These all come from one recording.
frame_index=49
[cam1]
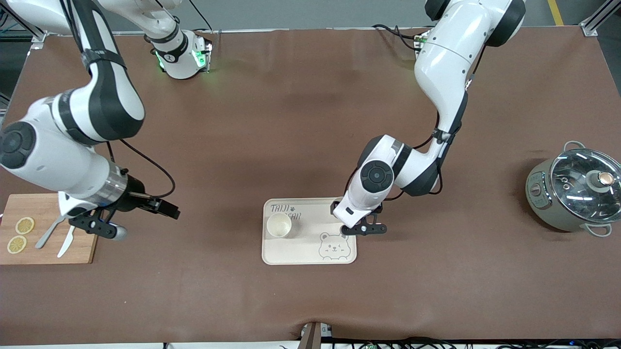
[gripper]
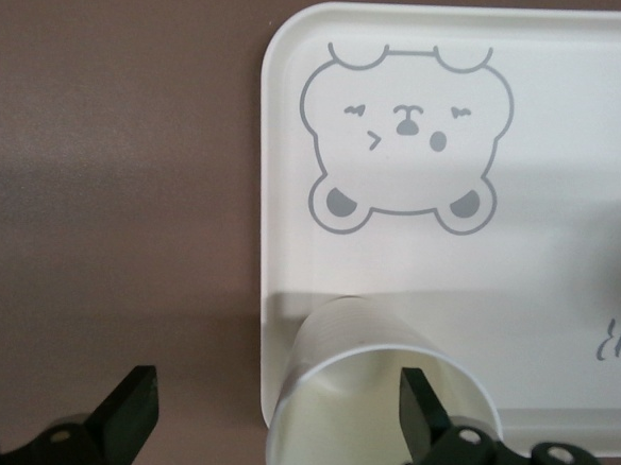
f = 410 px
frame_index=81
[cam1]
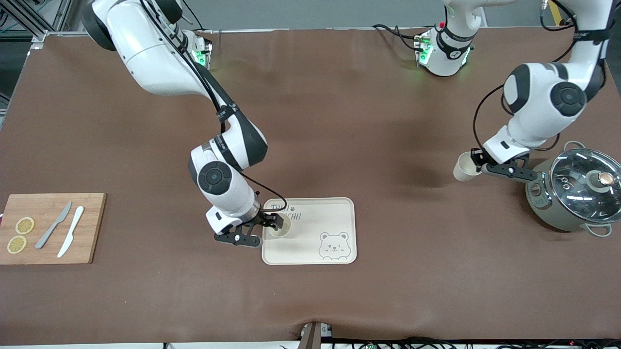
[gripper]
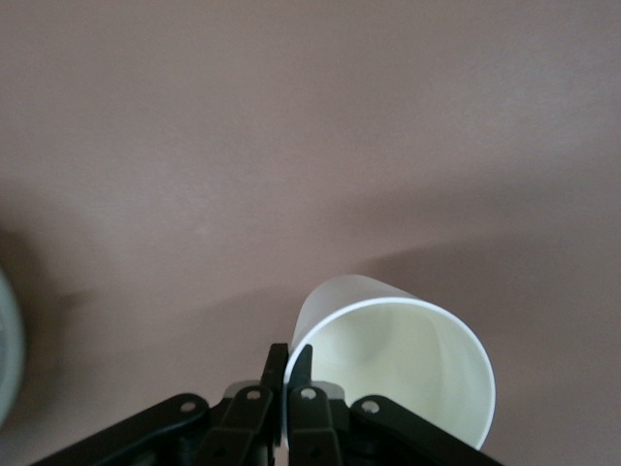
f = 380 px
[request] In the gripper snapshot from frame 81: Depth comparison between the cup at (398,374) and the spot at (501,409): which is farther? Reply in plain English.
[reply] The spot at (501,409) sits farther back.
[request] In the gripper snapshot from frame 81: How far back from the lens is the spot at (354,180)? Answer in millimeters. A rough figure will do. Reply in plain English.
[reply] It's 293 millimetres away.
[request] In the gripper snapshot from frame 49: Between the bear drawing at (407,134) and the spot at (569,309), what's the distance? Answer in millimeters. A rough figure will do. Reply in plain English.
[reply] About 127 millimetres apart.
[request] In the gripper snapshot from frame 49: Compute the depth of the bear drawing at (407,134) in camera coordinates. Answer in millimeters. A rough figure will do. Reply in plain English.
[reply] Roughly 200 millimetres.
